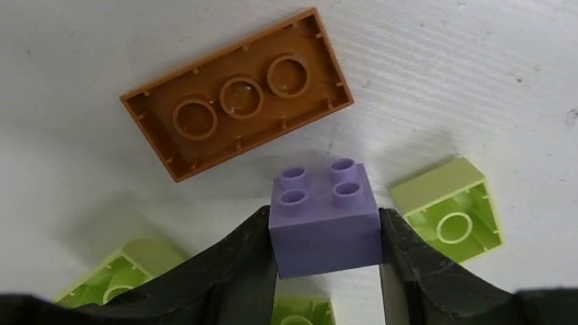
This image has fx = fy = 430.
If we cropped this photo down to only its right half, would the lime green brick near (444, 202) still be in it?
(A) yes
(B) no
(A) yes
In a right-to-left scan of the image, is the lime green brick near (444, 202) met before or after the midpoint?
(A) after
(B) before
(B) before
